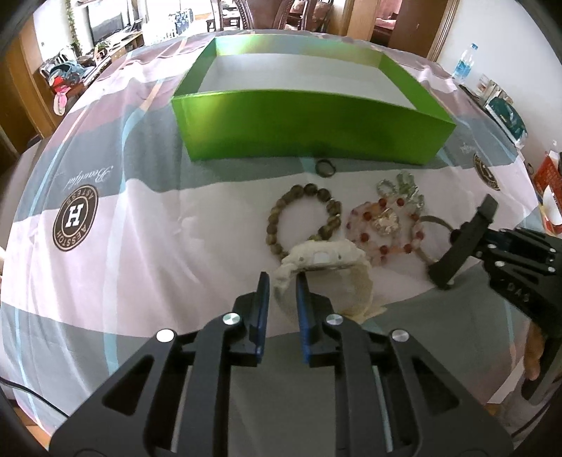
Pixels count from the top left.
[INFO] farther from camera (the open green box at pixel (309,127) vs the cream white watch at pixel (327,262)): the open green box
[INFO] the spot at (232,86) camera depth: 0.256 metres
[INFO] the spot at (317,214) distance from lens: 0.175 metres
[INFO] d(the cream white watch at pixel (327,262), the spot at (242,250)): 0.068 metres
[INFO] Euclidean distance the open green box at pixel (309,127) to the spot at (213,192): 0.099 metres
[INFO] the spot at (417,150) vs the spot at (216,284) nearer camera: the spot at (216,284)
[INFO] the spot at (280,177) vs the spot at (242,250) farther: the spot at (280,177)
